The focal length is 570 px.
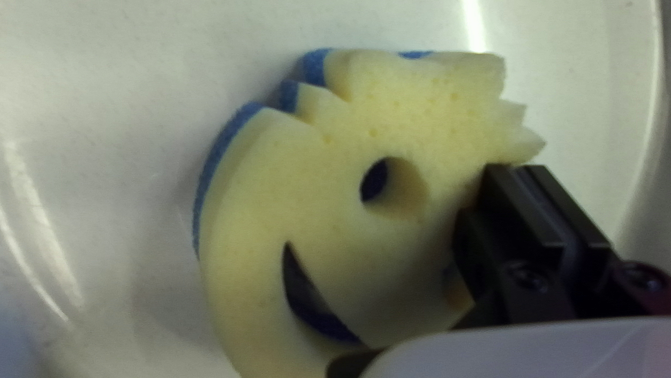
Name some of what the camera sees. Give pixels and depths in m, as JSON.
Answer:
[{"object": "white plate", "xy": [90, 126], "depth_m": 0.153}, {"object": "smiley-faced sponge", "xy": [272, 200], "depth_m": 0.137}]

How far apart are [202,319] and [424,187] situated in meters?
0.081

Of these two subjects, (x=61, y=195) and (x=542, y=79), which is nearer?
(x=61, y=195)

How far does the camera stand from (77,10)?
5.74 inches

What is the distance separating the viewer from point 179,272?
16.9 centimetres

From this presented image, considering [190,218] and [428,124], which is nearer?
[428,124]

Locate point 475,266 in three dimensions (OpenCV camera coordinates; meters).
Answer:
(0.033, 0.018, 0.138)

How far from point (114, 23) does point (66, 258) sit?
0.067 metres

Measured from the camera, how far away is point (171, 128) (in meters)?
0.160

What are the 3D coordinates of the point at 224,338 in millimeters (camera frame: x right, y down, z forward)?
(-28, 38, 142)

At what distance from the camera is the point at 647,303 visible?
110mm

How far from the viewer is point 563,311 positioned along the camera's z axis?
0.106 meters

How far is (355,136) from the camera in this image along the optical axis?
0.139 meters

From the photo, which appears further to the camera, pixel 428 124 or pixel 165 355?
pixel 165 355

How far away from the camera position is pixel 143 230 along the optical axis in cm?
16.3

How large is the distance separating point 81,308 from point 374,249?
0.290ft

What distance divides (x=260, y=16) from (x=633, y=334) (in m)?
0.122

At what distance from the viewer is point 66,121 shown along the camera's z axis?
15.0 cm
